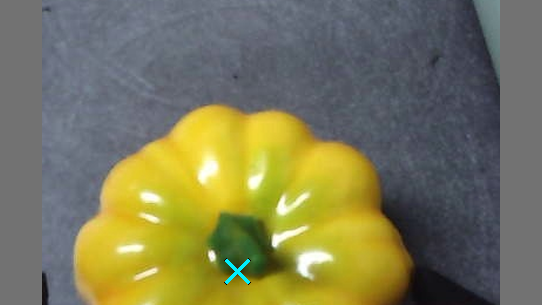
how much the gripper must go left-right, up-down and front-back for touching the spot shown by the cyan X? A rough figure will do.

0.00 metres right, 0.01 metres up, 0.01 metres back

